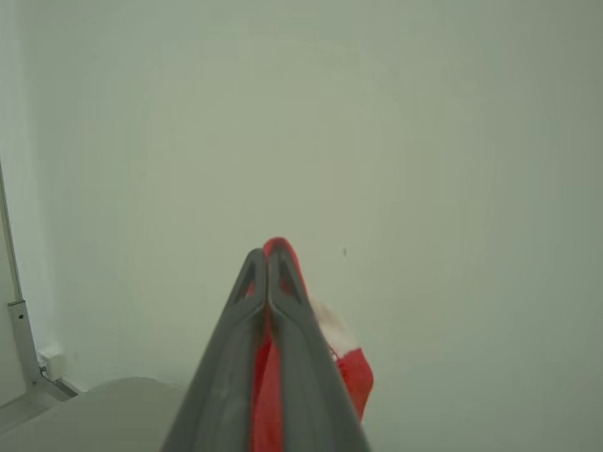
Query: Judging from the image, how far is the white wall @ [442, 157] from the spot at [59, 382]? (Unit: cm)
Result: 116.0 centimetres.
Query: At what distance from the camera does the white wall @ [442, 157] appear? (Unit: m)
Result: 0.371 metres.
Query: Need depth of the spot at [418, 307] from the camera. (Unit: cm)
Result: 39.9 centimetres.
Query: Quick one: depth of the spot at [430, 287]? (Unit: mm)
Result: 392 millimetres.
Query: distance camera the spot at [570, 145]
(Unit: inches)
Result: 12.4 inches.
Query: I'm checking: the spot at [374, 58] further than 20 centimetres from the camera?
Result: Yes.
